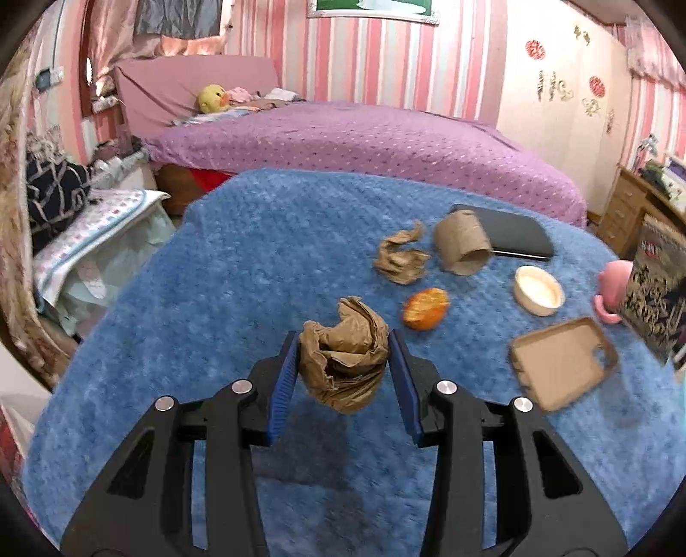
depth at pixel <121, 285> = 45.3 centimeters
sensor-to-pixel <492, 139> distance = 117.5 centimeters
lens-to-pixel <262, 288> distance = 22.3 centimeters
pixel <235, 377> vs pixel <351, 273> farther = pixel <351, 273>
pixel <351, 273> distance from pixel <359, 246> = 4.2 centimeters
